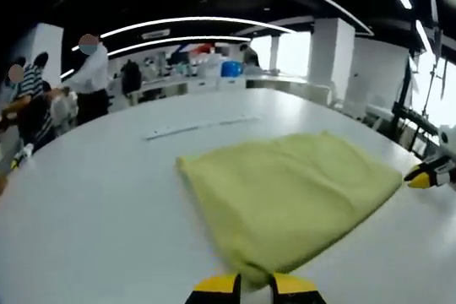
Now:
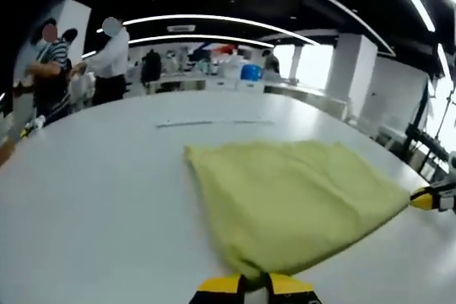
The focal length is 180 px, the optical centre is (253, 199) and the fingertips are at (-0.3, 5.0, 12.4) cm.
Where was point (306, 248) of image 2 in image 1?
[303, 243]
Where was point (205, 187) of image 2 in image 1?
[200, 195]
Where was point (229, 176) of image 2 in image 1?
[222, 181]
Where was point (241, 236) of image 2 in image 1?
[240, 240]
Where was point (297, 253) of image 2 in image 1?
[295, 250]
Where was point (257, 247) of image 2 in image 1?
[256, 248]
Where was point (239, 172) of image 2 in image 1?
[230, 177]
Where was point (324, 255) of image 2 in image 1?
[320, 248]
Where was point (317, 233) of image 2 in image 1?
[311, 227]
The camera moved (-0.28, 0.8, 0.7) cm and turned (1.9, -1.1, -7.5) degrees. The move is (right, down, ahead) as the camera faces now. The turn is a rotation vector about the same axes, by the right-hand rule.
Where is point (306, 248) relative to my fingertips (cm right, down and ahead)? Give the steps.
Match in image 1: (303, 243)
Lens distortion: small
Without the rotation = (303, 243) rotated by (-1.9, 1.1, 7.5) degrees = (301, 256)
Shift in y = 256 - 248 = 8 px, too small to triangulate
Depth: about 14.0 cm
Right of the camera: about 4.4 cm
Down from the camera: about 4.1 cm
Offset = (right, down, depth) - fingertips = (4.4, 4.1, 14.0) - (-0.3, 5.0, 12.4) = (4.7, -0.9, 1.6) cm
Between the fingers? no
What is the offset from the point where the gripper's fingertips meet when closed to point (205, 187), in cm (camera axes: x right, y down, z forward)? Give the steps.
Match in image 1: (200, 195)
Lens distortion: small
Without the rotation = (200, 195) rotated by (-1.9, 1.1, 7.5) degrees = (204, 194)
Shift in y = 194 - 187 = 7 px, too small to triangulate
Depth: about 18.5 cm
Right of the camera: about -5.1 cm
Down from the camera: about -1.3 cm
Offset = (right, down, depth) - fingertips = (-5.1, -1.3, 18.5) - (-0.3, 5.0, 12.4) = (-4.8, -6.3, 6.1) cm
Between the fingers? no
